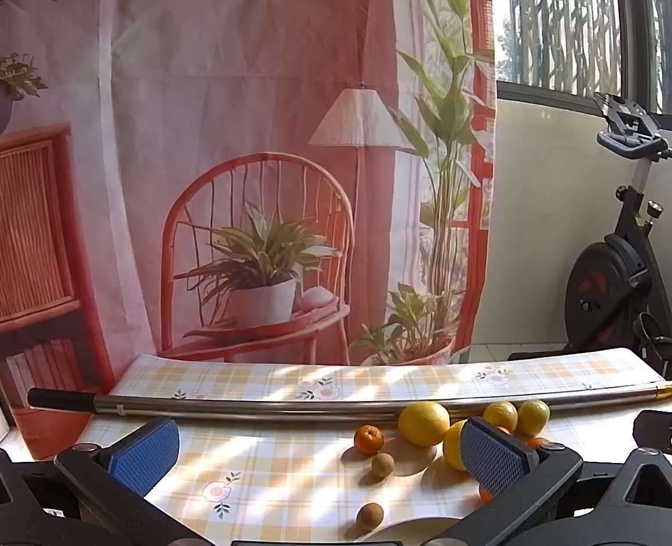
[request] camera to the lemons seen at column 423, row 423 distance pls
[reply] The lemons seen at column 423, row 423 sits about 47.1 centimetres away.
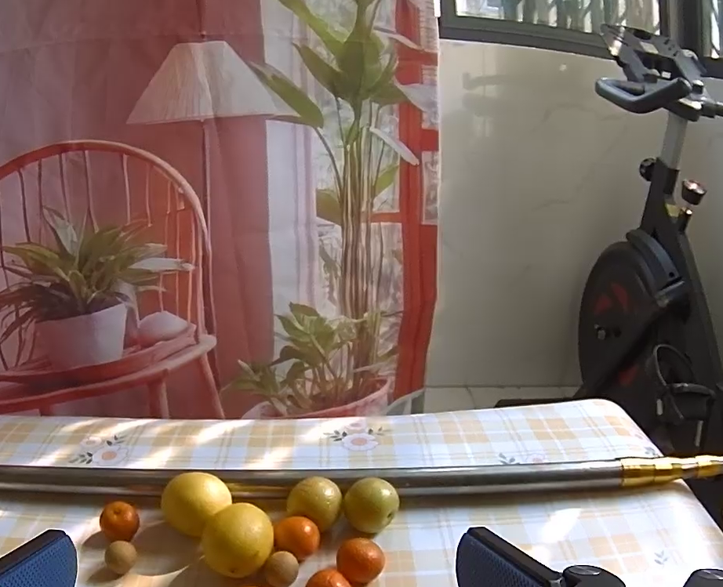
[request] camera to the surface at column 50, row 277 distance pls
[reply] The surface at column 50, row 277 sits about 73.0 centimetres away.
